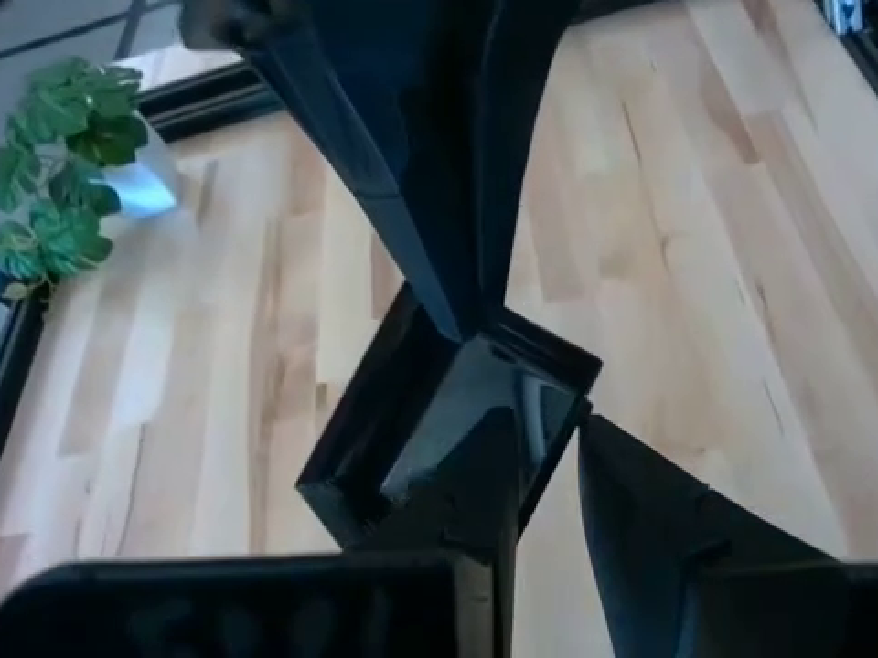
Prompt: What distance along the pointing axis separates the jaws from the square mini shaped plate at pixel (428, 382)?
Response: approx. 0.8 inches

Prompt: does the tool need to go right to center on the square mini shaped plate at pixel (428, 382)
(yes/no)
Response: no

